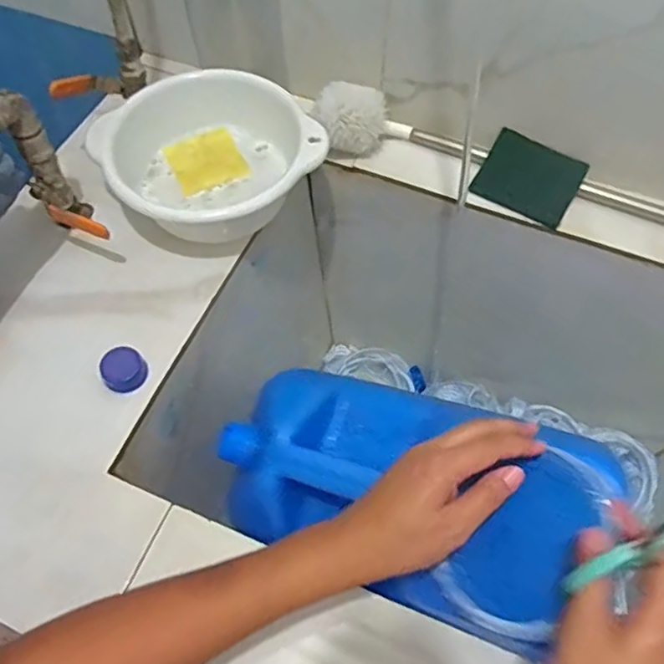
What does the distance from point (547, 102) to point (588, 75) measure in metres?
0.05

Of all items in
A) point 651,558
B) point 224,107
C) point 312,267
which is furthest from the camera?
point 312,267

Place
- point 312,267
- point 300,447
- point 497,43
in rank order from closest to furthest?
point 300,447, point 497,43, point 312,267

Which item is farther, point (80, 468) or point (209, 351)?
point (209, 351)

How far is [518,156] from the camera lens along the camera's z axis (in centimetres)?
67.1

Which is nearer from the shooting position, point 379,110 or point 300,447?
point 300,447

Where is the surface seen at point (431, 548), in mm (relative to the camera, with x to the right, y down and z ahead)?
(60, 130, 369)

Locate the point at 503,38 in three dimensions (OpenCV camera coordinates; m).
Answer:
(0.167, -0.287, 0.601)

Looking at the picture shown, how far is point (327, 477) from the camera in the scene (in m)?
0.49

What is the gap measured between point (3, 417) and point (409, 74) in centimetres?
52.3

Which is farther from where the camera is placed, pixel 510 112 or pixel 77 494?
pixel 510 112

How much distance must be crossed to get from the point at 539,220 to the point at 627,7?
0.21 metres

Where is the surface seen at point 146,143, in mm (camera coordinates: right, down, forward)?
(-196, -200, 651)

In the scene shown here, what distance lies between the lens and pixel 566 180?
659 millimetres

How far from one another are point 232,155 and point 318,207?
0.14 m

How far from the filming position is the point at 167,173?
2.225 ft

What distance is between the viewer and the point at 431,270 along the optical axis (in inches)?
33.32

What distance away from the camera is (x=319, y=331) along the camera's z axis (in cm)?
96.8

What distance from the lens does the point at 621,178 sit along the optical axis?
64.7 cm

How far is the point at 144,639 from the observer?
0.35 metres

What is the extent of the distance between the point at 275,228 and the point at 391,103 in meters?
0.19

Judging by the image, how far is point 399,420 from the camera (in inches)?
21.85

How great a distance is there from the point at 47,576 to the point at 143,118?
44.2cm
